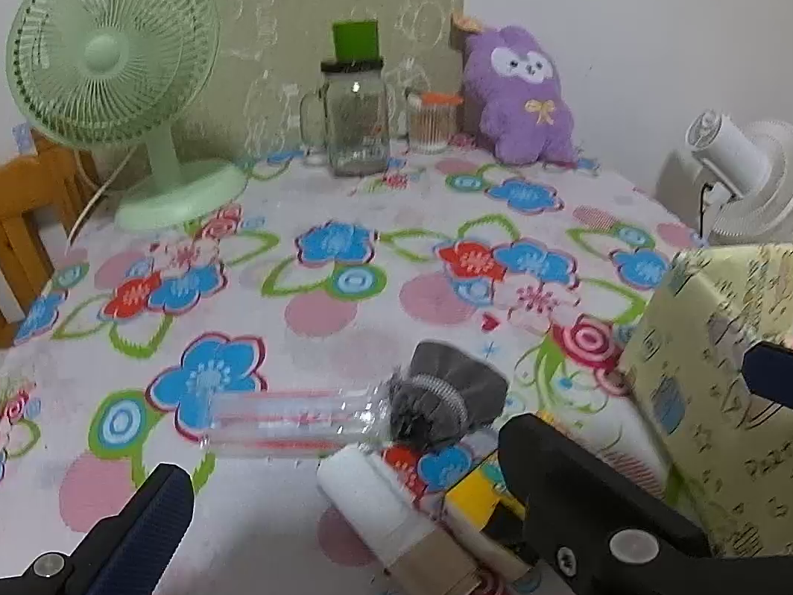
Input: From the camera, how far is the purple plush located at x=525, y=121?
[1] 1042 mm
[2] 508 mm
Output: 2
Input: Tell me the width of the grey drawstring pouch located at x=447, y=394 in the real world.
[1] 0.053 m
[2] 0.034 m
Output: 1
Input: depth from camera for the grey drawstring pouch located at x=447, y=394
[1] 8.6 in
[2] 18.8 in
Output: 1
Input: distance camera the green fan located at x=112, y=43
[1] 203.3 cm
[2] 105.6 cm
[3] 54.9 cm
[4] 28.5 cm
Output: 4
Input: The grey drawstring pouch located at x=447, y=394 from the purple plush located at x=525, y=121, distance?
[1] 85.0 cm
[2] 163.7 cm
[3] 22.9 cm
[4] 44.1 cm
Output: 4
